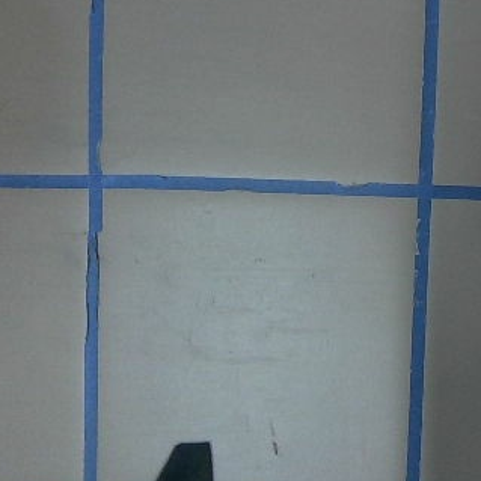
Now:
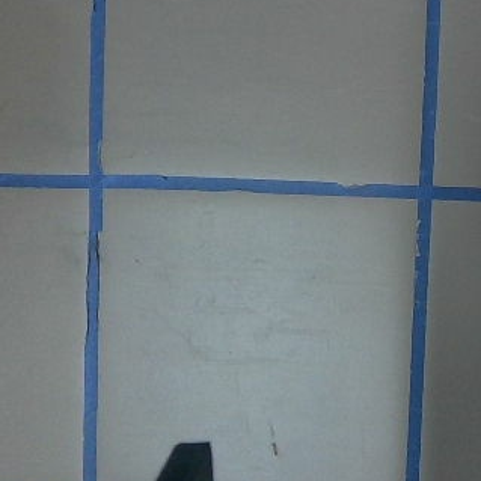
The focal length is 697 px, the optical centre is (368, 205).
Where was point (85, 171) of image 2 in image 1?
[84, 171]
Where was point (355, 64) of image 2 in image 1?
[353, 63]
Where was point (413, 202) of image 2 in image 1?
[413, 201]
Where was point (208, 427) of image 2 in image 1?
[209, 427]
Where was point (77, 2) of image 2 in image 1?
[76, 2]
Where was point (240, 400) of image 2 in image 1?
[240, 399]
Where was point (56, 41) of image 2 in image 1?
[55, 41]
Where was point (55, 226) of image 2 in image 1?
[54, 227]
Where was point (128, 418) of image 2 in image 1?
[129, 418]
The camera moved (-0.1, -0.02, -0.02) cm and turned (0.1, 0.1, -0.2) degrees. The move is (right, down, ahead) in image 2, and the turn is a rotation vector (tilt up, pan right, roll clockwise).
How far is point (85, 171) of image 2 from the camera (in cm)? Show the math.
Same point in image 1: (84, 171)
Lens distortion: small
With the camera's turn undone = (84, 171) rotated by (-0.1, -0.1, 0.2) degrees = (83, 171)
Disparity in x = 83 − 85 = -2 px, too small to triangulate
Depth ≈ 50.9 cm
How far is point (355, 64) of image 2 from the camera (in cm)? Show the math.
Same point in image 1: (353, 63)
Lens distortion: small
With the camera's turn undone = (353, 63) rotated by (-0.1, -0.1, 0.2) degrees = (352, 64)
Disparity in x = 352 − 355 = -3 px, too small to triangulate
Depth ≈ 50.2 cm
